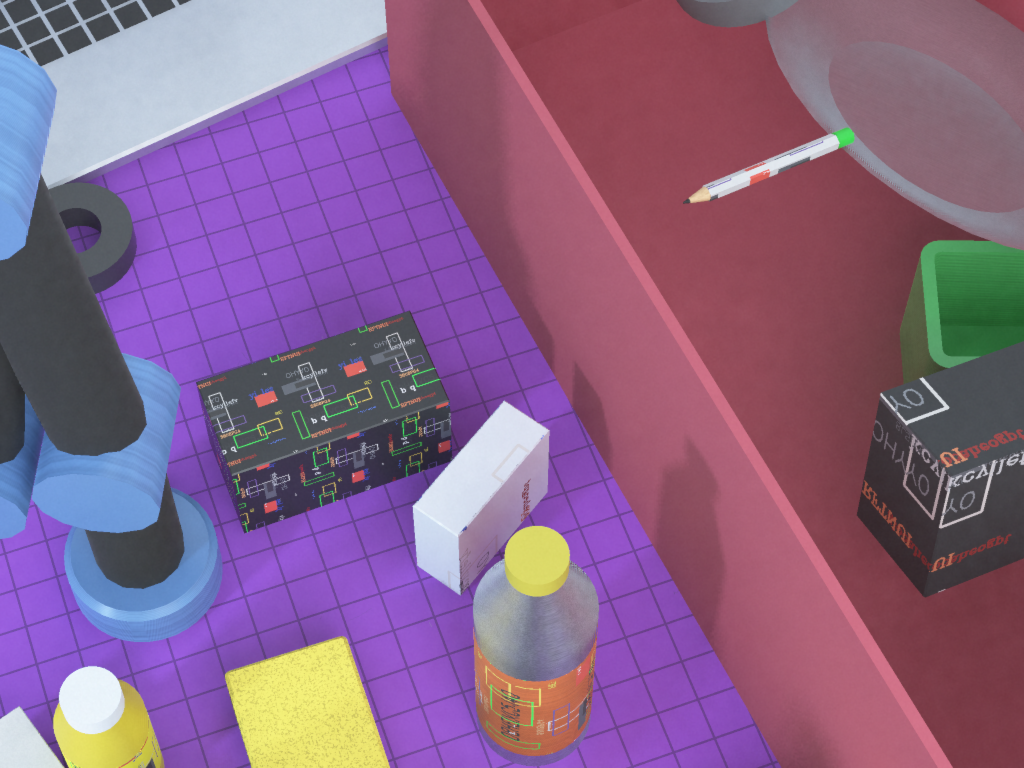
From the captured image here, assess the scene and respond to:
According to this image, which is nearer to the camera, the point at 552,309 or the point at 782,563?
the point at 782,563

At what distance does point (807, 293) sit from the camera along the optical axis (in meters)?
1.398

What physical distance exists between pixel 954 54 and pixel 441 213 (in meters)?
0.319

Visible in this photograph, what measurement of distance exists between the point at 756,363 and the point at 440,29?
0.264m

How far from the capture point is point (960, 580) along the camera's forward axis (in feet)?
3.995

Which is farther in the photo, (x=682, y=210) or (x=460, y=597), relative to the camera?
(x=682, y=210)

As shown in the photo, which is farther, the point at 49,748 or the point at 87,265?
the point at 87,265

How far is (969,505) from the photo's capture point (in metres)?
1.174

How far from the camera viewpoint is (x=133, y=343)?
1.384 meters

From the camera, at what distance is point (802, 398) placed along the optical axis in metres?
1.363

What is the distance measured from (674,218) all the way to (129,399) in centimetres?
41.7

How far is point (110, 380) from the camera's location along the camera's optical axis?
1.102 m

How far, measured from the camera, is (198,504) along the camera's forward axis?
129.7cm

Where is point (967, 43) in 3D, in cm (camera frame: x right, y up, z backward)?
(27.1, 20.3, -142.9)

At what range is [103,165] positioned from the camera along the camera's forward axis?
4.702 ft

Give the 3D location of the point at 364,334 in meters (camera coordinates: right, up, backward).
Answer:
(-0.080, 0.027, -1.305)

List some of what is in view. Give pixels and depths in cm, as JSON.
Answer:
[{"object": "box", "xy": [481, 497], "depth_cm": 125.2}]

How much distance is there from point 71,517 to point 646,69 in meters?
0.498
